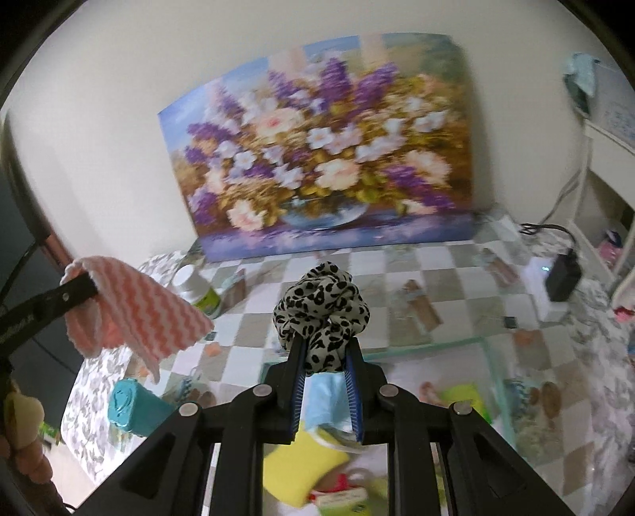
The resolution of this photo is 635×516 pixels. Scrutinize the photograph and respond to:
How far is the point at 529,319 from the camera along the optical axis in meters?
0.266

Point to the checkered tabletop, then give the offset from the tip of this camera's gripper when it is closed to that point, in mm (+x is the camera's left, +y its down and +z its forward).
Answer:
(397, 262), offset (-132, -67, 283)

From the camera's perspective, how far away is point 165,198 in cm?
55.5

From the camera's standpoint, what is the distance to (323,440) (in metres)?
0.215

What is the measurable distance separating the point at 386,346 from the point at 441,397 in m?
0.109

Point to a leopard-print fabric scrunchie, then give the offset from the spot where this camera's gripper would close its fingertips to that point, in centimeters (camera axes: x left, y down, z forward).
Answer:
(322, 314), offset (0.0, -1.9, -0.4)

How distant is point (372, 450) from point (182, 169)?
0.601 metres

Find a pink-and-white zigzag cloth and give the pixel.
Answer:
[147,318]

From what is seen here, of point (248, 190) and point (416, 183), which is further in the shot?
point (248, 190)

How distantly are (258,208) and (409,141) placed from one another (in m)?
0.310

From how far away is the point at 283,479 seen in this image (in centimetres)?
19.5

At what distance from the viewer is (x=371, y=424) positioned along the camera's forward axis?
0.069 m

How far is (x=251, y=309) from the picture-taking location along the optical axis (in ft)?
1.384

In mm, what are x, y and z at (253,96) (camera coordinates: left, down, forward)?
(122, -326, 330)

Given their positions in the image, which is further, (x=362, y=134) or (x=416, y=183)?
(x=416, y=183)

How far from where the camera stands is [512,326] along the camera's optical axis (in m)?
0.271

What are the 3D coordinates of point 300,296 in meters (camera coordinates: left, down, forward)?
(0.011, 0.009, 0.130)

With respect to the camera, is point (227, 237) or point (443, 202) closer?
point (443, 202)

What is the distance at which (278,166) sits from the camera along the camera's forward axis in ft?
1.328

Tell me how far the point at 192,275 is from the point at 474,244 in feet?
1.686
